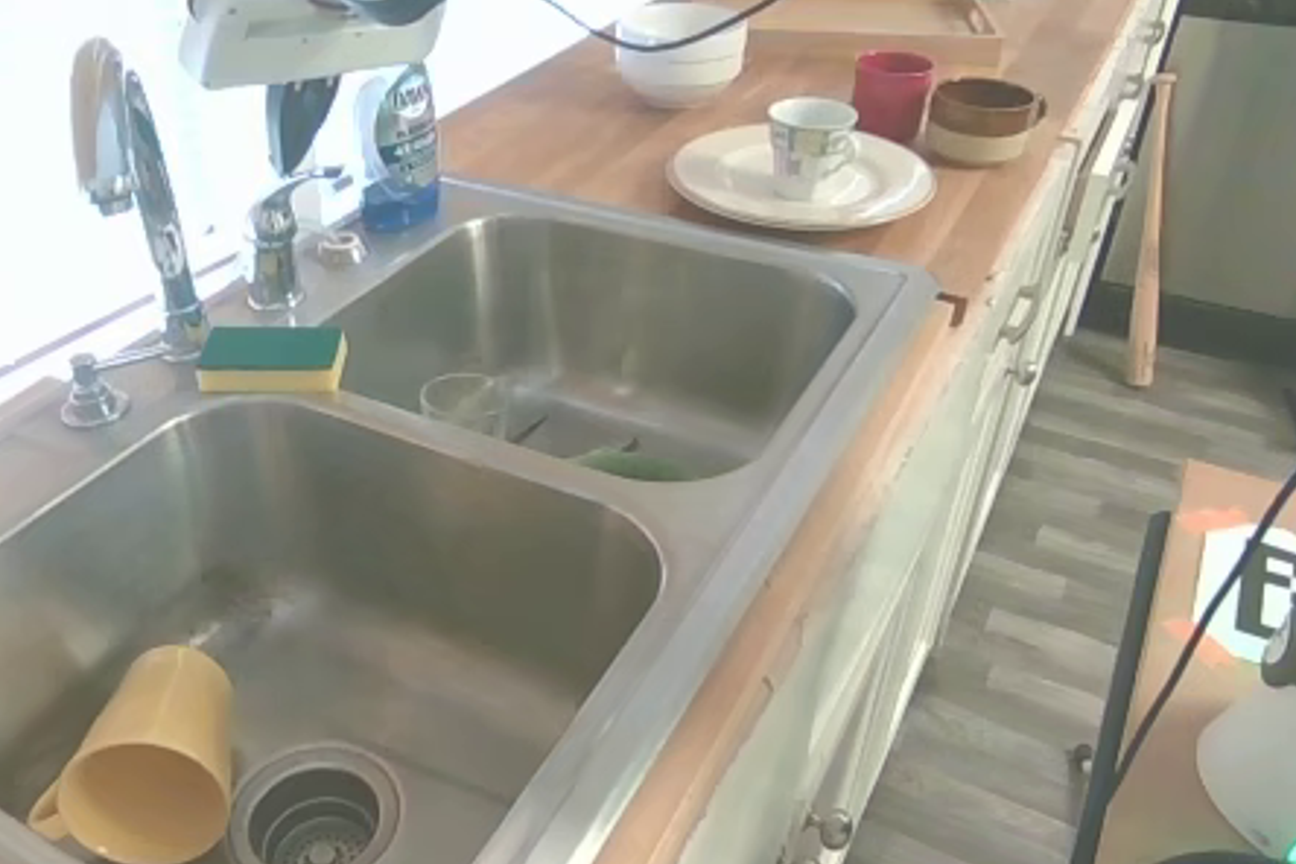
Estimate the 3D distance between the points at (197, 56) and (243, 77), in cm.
4.0
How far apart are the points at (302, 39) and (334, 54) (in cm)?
3.3
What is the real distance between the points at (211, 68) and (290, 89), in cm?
7.7
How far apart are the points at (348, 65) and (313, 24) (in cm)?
5.0
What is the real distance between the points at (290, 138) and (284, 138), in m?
0.005
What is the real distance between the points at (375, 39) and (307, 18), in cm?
6.3
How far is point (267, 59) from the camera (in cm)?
79.7
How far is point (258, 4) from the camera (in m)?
0.76
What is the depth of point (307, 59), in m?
0.82
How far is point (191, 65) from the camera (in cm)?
77.3
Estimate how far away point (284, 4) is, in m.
0.77
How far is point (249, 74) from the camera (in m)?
0.80
